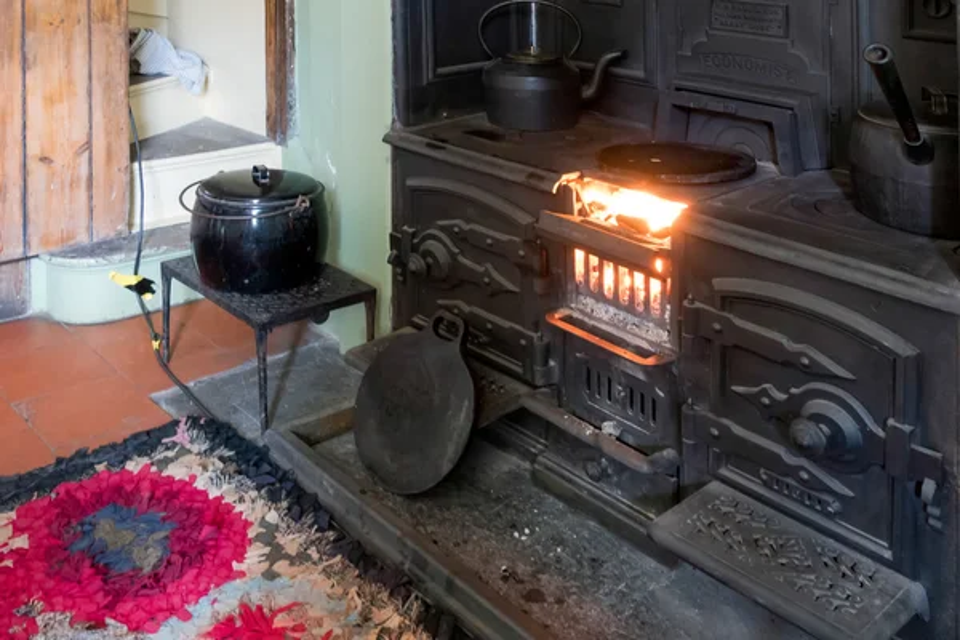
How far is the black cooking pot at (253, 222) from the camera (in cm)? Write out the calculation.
Opposite edges: (180, 205), (326, 205)
Physical span: about 33.7 cm
Span in pixels = 326 - 180 = 146 px
Focal length: about 1050 px
Distance from the camera = focal length * physical span / span in pixels = 1050 * 33.7 / 146 = 242.4 cm
